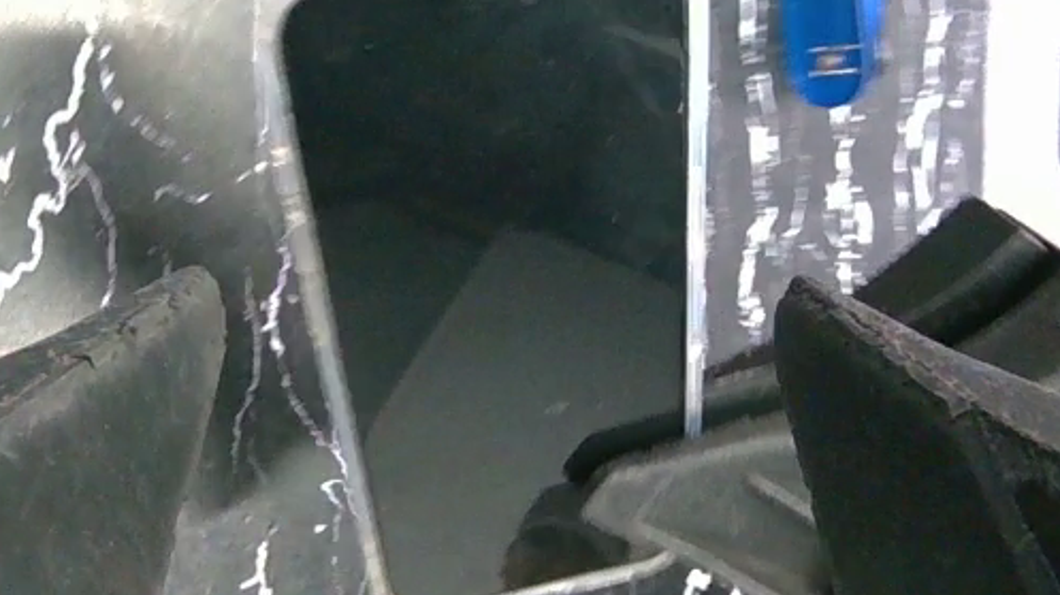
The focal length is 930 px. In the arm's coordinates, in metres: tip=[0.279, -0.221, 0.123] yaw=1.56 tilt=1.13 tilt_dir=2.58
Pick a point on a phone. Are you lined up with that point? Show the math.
Phone: pixel (485, 88)
Where the gripper would land if lowered vertically: (403, 283)
Gap right in the picture ≈ 0.001 m
Gap up in the picture ≈ 0.033 m
Picture right, in the arm's axes = (cos(yaw), sin(yaw)) = (cos(1.56), sin(1.56)) = (0.011, 1.000)
Picture up, in the arm's axes = (-sin(yaw), cos(yaw)) = (-1.000, 0.011)
Move = gap right × picture right + gap up × picture up = 0.001 × (0.011, 1.000) + 0.033 × (-1.000, 0.011) = (-0.033, 0.001) m
Target = tip + move = (0.279, -0.221) + (-0.033, 0.001) = (0.246, -0.220) m
Distance to move = √((-0.033)² + 0.001²) = 0.033 m
Lined up (within 0.02 m)? 0.033 ≥ 0.02, so no
